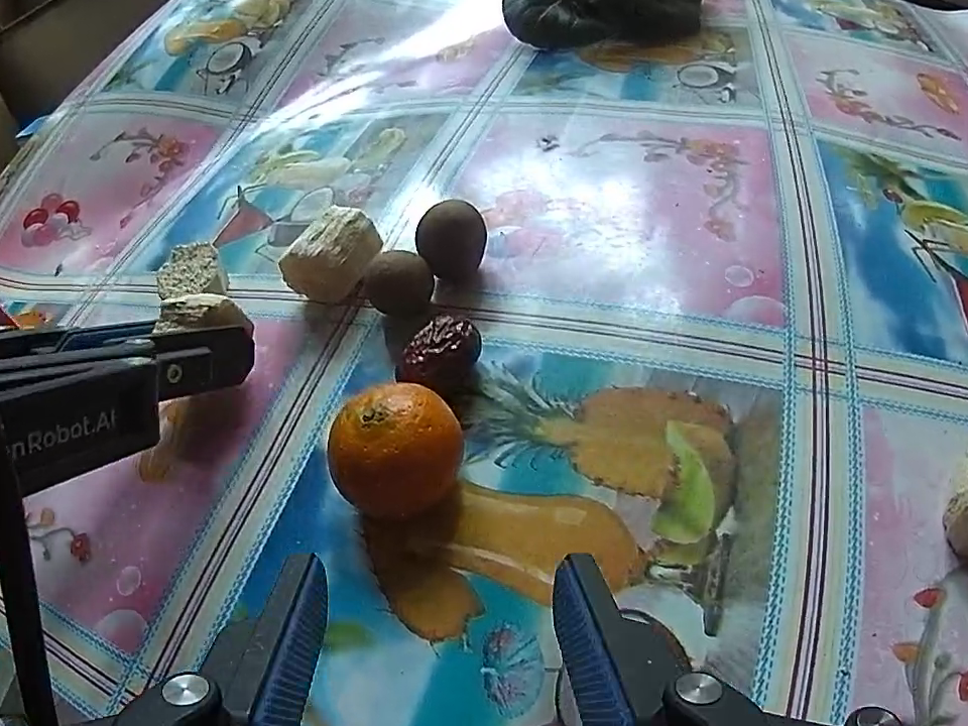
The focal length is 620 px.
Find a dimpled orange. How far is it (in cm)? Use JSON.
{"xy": [393, 450], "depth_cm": 14.1}
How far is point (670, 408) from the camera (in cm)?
15.9
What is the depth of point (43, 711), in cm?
5.6
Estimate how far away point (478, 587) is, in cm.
14.3
